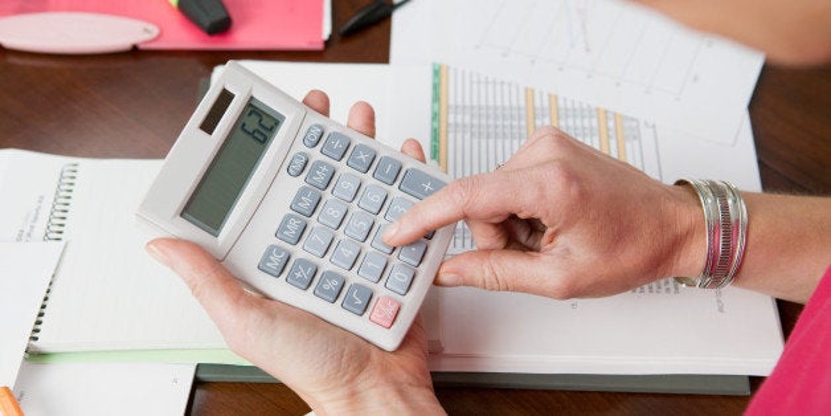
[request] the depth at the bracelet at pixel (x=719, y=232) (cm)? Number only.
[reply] 59
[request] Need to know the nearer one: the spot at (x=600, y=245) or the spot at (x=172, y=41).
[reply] spot at (x=600, y=245)
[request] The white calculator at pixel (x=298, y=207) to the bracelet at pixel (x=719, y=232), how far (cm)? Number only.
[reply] 22
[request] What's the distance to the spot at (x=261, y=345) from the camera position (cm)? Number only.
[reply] 54
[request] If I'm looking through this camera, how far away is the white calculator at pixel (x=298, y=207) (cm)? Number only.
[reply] 57
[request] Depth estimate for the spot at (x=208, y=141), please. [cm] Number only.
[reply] 57
